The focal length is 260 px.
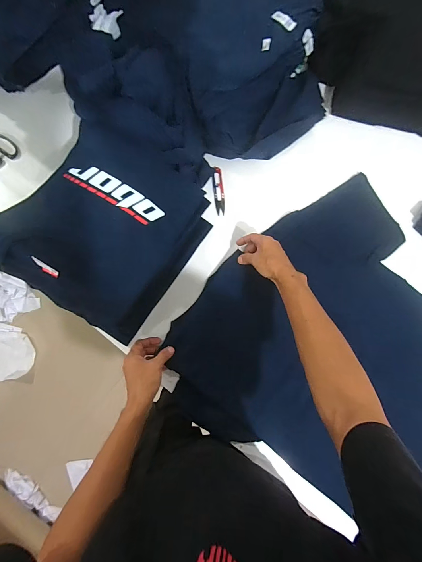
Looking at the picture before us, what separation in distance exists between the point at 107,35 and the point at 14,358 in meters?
1.449

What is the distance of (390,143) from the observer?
70.8cm

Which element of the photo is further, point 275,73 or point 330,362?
point 275,73

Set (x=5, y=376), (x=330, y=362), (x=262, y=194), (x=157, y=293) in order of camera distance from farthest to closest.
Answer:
(x=5, y=376) > (x=262, y=194) > (x=157, y=293) > (x=330, y=362)

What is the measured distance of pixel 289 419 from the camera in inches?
21.78

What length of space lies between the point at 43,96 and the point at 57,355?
4.072 feet

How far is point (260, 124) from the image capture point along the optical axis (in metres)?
0.650

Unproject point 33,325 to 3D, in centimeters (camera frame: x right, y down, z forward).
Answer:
(-93.1, 23.5, 136.7)

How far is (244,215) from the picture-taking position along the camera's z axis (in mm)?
637

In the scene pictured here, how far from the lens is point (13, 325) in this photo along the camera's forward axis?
1368mm

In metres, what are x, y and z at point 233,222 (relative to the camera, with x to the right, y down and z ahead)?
(0.053, -0.143, 0.631)

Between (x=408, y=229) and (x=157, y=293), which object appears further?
(x=408, y=229)

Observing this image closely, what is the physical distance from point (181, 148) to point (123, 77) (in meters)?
0.171

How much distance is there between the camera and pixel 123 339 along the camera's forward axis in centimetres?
56.0

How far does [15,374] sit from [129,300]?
1.228 metres

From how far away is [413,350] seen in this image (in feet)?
2.128

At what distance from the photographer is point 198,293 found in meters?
0.598

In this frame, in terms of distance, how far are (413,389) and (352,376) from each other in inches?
17.57

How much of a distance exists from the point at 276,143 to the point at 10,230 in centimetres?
62.4

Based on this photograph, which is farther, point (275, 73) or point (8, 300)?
point (8, 300)

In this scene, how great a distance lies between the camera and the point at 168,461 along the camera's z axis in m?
0.547

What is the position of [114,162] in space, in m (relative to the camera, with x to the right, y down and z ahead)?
(-0.206, -0.253, 0.558)

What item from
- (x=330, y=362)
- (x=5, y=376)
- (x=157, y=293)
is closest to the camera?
(x=330, y=362)
